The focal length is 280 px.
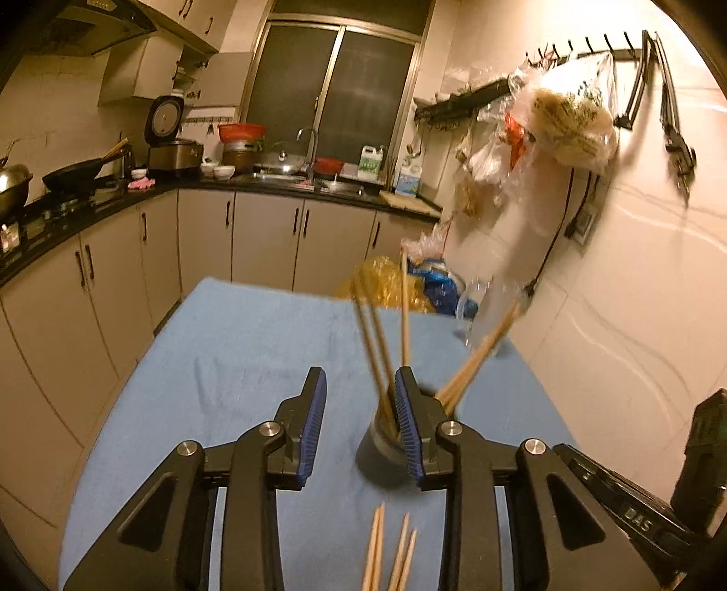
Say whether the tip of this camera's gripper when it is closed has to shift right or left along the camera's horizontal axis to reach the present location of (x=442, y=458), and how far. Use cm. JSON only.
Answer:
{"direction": "right", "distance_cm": 2.3}

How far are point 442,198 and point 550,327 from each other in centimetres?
99.9

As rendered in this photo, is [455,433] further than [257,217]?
No

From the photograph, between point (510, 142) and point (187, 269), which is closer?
point (510, 142)

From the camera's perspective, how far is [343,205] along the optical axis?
134.4 cm

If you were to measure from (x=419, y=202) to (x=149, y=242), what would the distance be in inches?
58.66

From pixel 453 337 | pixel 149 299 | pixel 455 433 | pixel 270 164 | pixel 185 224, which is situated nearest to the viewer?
pixel 455 433

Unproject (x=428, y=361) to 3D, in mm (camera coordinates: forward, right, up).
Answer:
(474, 118, -102)

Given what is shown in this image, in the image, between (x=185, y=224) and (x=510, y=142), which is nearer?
(x=510, y=142)

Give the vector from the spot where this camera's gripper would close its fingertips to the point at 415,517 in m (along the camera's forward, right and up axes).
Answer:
(0.099, 0.059, -0.194)

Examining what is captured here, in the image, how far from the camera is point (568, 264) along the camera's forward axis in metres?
0.566

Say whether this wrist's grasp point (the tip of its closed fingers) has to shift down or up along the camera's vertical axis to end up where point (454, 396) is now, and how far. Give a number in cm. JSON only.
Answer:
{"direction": "down", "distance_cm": 5.7}

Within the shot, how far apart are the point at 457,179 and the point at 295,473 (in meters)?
1.426

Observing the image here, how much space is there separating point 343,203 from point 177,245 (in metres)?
0.978

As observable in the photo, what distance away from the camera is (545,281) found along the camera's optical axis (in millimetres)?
650

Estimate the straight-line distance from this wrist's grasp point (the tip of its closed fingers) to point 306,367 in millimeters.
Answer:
284

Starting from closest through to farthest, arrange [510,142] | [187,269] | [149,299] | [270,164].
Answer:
[510,142]
[149,299]
[187,269]
[270,164]

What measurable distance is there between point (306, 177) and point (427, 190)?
773 mm

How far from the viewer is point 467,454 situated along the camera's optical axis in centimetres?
6.3

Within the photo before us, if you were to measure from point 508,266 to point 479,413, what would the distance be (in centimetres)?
61.0

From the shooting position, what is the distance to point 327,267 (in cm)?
150.9

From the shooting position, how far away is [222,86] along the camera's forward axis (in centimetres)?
129.1

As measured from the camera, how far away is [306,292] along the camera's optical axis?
1580 millimetres

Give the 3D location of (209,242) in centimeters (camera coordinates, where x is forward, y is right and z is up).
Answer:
(136.3, -83.6, 33.5)

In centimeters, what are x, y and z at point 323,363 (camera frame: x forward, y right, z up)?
(41.1, -5.6, -9.1)

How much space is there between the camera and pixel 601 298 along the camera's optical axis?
45.7cm

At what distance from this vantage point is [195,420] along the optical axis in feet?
0.876
